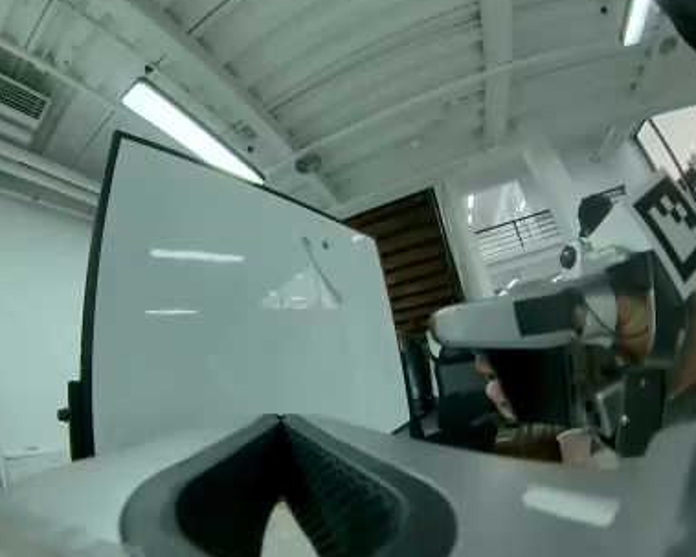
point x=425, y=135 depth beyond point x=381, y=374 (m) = 1.12
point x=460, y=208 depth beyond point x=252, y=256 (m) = 1.91
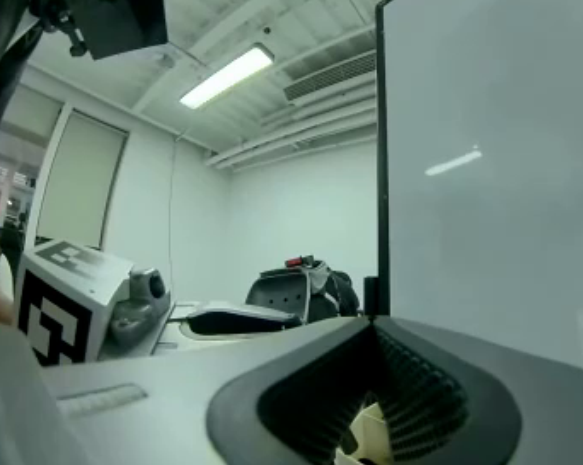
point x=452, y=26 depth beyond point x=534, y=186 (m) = 0.08
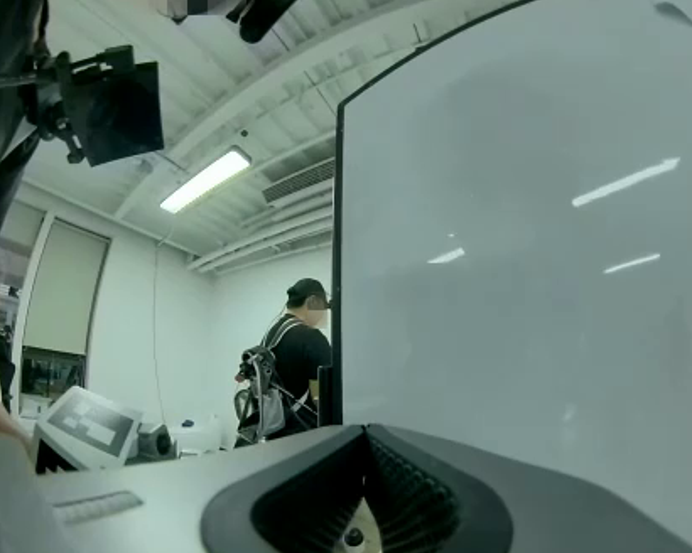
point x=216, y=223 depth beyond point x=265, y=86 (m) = 1.59
